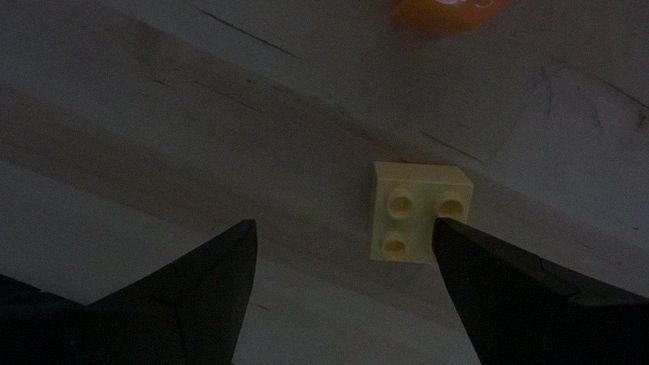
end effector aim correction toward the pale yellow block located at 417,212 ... 2 cm to the right, then 1 cm up
